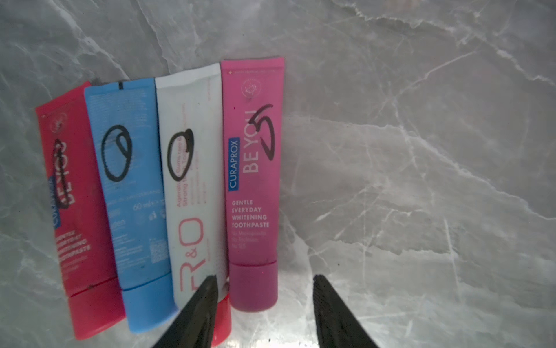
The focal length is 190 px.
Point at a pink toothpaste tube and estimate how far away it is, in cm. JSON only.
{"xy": [252, 79], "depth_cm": 13.3}
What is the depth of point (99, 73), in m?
0.147
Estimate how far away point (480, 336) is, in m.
0.124
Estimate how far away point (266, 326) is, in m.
0.128
